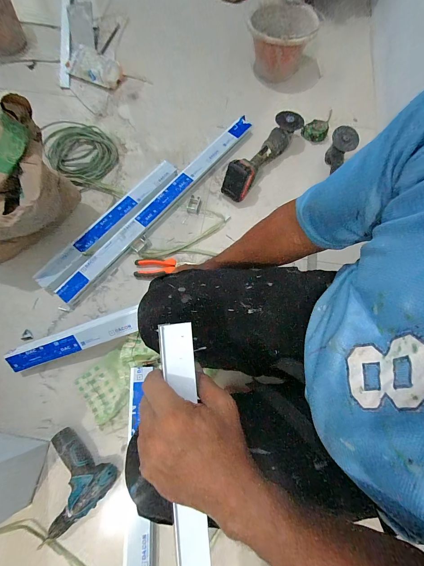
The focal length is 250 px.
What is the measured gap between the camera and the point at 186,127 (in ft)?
4.029

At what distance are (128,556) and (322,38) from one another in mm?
1681

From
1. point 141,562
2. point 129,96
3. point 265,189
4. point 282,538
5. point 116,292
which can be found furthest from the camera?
point 129,96

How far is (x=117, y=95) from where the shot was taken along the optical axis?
107.3 centimetres

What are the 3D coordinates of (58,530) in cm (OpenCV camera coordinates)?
(-35.0, 56.2, 54.8)

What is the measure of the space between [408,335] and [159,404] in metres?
0.225

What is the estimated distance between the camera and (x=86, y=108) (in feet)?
3.609

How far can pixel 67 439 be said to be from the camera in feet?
2.032

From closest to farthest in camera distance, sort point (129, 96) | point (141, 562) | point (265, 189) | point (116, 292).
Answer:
point (141, 562) → point (116, 292) → point (265, 189) → point (129, 96)

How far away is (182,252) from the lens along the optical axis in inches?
33.12

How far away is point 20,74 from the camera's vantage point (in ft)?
3.551

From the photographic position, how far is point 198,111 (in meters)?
1.248

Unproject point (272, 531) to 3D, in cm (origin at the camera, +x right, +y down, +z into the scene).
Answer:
(5.1, 20.8, 20.2)

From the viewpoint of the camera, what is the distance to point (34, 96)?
107.7 cm

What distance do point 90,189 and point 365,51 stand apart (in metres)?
1.181

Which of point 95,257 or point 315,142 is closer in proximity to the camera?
point 95,257

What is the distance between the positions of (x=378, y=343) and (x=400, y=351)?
0.029 m

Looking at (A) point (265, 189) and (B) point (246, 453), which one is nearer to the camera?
(B) point (246, 453)

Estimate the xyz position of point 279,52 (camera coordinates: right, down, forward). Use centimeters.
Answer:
(24.9, -84.3, 98.3)

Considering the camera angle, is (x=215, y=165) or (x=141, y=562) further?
(x=215, y=165)

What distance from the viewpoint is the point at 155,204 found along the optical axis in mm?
871

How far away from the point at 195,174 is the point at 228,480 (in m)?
0.892

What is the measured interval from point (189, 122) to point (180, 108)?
67mm
